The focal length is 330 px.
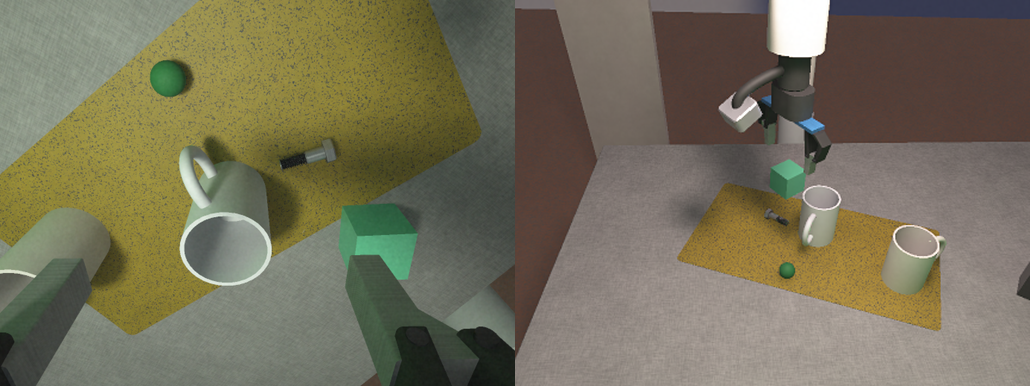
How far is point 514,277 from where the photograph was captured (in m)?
1.590

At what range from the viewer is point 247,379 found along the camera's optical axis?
1.473ft

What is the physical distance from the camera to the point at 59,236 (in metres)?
0.280

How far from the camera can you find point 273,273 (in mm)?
362

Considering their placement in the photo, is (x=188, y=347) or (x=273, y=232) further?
(x=188, y=347)

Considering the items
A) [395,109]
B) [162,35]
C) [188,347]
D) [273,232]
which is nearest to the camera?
[162,35]

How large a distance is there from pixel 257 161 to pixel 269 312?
7.56 inches

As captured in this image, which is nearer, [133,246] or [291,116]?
[291,116]

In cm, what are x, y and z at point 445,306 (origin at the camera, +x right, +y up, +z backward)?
(22.1, -13.3, -39.1)

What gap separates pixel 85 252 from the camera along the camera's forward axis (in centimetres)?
28.9

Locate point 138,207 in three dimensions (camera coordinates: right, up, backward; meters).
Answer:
(-0.115, -0.014, -0.318)

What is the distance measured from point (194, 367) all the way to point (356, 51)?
41.6cm

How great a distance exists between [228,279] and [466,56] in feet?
0.837

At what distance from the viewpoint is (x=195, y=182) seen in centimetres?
22.4

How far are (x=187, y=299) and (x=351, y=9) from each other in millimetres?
324

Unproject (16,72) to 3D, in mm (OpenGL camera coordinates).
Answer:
(-190, 96, -258)

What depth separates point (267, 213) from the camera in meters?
0.258

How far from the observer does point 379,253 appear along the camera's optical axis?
11.28 inches

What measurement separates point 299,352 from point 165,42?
38.5 cm

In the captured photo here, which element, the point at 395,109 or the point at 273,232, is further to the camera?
the point at 273,232

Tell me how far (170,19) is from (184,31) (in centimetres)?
1.2

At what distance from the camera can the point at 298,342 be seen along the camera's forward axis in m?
0.416

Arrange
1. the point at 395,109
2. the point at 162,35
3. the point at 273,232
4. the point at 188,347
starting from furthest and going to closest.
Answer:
the point at 188,347 → the point at 273,232 → the point at 395,109 → the point at 162,35
